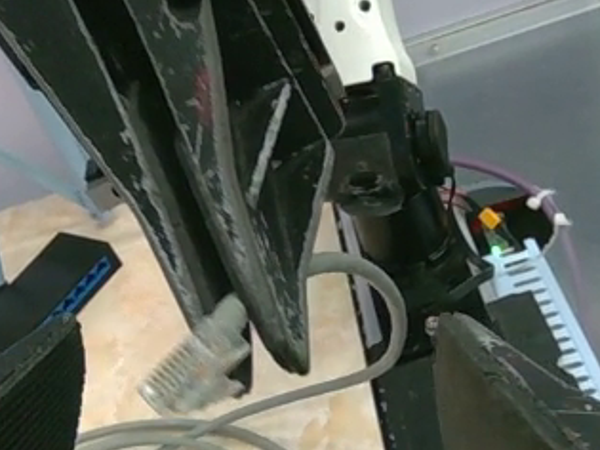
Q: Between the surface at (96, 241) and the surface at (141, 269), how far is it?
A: 1.9in
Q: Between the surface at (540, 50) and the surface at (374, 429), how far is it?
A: 16.6in
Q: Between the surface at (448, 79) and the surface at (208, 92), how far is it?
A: 24.9in
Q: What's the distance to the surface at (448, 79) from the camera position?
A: 30.5in
